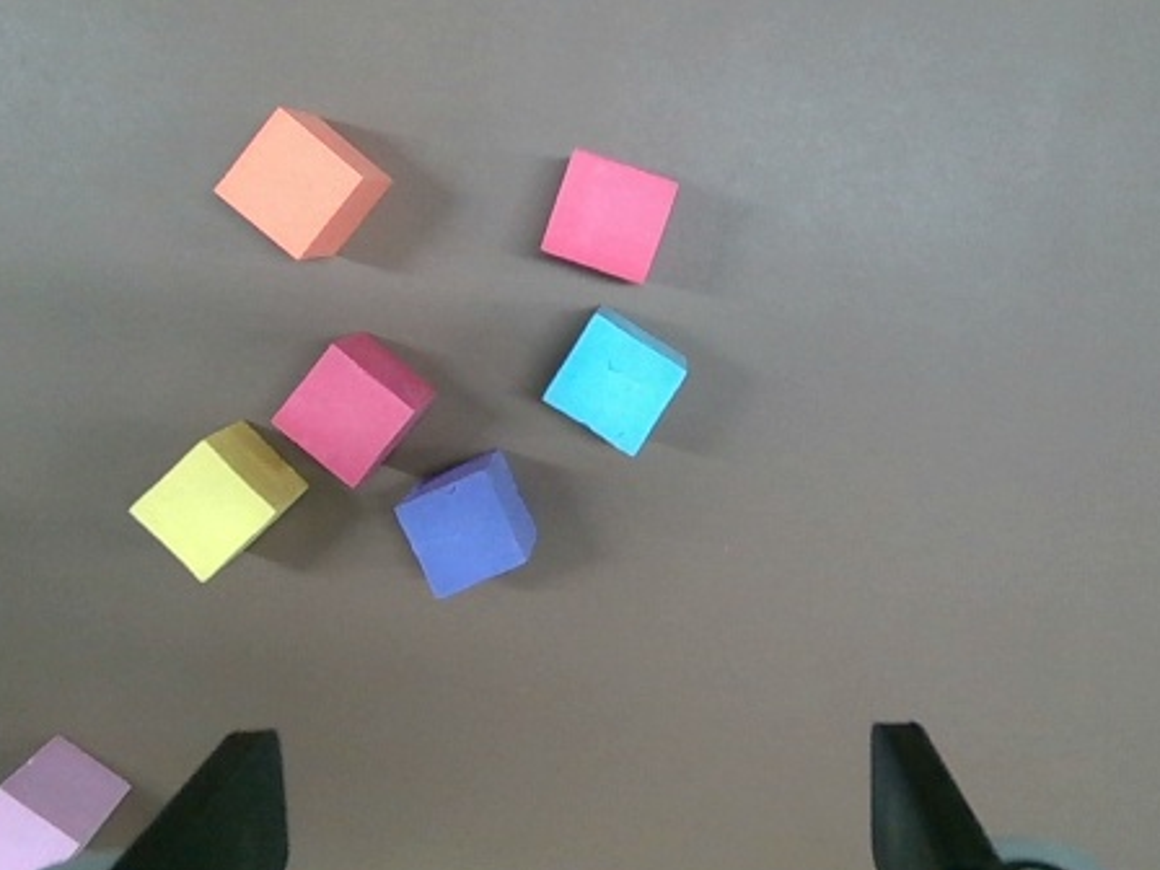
Sorting the pink block at (361, 397) and the light blue block at (620, 376) by pixel x in descending order, which comes first, the pink block at (361, 397) or the light blue block at (620, 376)?
Answer:
the light blue block
For a viewer looking at a mirror reflection of this photo, which item sits on the right-hand side, the light blue block at (620, 376) or the yellow block at (229, 488)?
Answer:
the yellow block
